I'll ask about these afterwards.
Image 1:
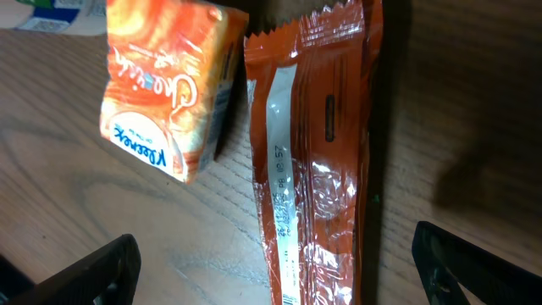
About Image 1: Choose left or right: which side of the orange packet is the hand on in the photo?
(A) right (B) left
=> A
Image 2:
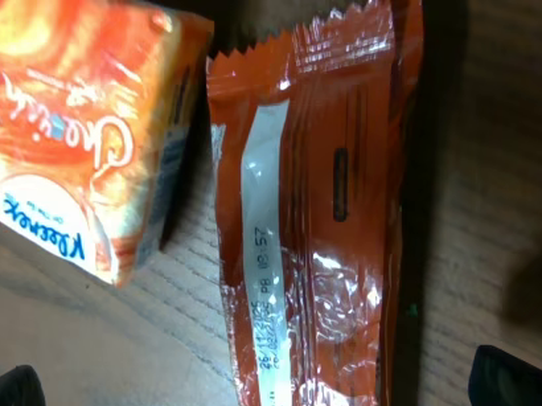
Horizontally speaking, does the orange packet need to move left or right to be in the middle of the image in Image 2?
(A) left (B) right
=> B
